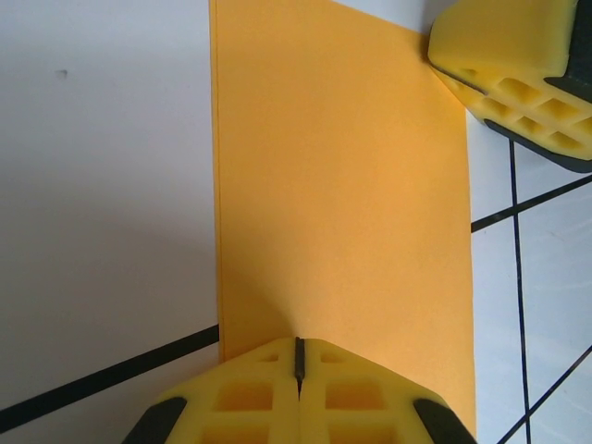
How much distance separates the camera from the spot at (233, 195) in mm? Leave out the unit.
Answer: 84
Between the spot at (513, 367) and the spot at (324, 132), what's closest to the camera?
Answer: spot at (324, 132)
Does the gap between the lens and the spot at (22, 16) exceed 100mm? True or false?
Answer: false
Would you say the spot at (293, 322) sits under 200mm away from the camera? True or false?
Answer: true
Which of the spot at (57, 199) and the spot at (384, 338) is at the greater distance from the camera?
Answer: spot at (384, 338)
Estimate the distance that separates the spot at (57, 199) and the spot at (233, 195). [mm] Leave out the unit.
Answer: 34
